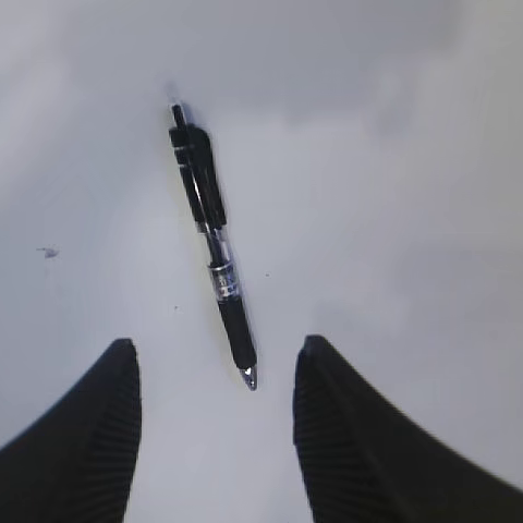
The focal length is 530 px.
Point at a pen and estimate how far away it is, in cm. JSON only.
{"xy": [189, 138], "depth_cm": 22.5}
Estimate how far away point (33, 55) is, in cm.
21.5
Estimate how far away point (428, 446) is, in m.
0.076
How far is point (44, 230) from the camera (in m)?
0.237
